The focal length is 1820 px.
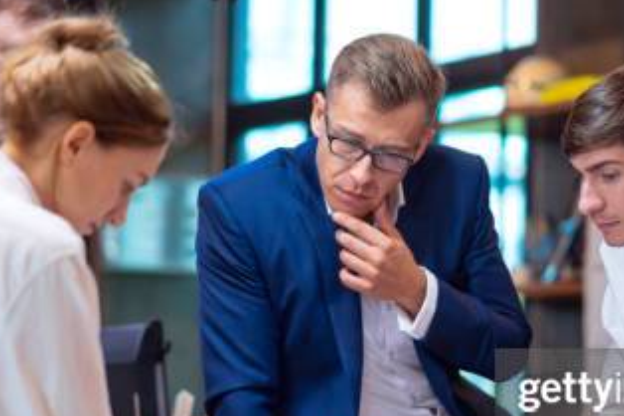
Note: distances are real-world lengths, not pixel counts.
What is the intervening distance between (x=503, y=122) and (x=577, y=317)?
71cm

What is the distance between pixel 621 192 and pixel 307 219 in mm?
531

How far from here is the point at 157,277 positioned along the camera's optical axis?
10058 mm

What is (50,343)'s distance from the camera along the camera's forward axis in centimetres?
187

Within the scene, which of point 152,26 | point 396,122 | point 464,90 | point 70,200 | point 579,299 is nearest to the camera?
point 70,200

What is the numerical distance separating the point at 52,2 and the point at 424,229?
849mm

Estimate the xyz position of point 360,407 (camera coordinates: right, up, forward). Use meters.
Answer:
(0.08, -0.33, 3.05)

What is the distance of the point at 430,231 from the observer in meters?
3.17

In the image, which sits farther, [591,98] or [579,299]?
[579,299]

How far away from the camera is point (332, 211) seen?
3.05m

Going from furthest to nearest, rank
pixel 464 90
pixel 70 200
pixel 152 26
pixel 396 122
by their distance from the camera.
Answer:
1. pixel 152 26
2. pixel 464 90
3. pixel 396 122
4. pixel 70 200

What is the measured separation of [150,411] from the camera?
4231 mm

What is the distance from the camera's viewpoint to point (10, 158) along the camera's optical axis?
2.03 meters

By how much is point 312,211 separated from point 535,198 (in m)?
3.24

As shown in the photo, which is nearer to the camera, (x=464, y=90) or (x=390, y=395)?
(x=390, y=395)

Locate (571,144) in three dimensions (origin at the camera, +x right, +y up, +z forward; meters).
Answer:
(0.43, 0.11, 3.02)

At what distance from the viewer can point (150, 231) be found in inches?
396

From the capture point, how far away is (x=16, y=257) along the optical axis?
1.87m

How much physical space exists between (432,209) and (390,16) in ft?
17.1

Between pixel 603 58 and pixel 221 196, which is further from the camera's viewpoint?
pixel 603 58

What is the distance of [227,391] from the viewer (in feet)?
9.90

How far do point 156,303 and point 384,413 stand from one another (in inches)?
277

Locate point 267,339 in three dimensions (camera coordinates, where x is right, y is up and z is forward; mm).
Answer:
(-75, -219, 3050)
